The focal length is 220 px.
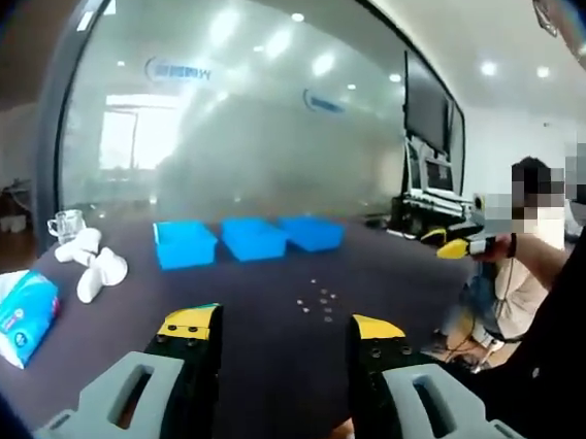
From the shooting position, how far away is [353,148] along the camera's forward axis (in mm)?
1070

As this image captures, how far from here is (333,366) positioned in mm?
199

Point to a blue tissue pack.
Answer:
(13,310)

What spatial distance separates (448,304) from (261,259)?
0.41 meters

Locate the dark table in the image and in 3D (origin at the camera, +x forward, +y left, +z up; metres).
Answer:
(260, 339), at (0.237, 0.039, -0.147)

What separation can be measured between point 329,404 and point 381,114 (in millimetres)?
1389

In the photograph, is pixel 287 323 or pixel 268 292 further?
pixel 268 292

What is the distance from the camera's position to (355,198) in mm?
1161

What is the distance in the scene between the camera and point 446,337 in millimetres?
225

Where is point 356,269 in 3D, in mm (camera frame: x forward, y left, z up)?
(468, -142, -112)

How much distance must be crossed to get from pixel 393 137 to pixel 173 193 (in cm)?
131.2

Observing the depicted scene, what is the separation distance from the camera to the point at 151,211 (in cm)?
61.0

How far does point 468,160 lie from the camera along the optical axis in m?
2.79

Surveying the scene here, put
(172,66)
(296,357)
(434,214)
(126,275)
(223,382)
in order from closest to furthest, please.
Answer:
(223,382) → (296,357) → (126,275) → (172,66) → (434,214)

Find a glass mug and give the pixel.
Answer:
(61,226)

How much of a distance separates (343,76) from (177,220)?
39.83 inches

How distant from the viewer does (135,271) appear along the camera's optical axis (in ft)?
1.11

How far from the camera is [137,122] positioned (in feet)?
1.68

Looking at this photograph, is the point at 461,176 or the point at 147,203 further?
the point at 461,176

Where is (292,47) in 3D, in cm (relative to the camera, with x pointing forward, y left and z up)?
(73.7, -0.4, 74.5)
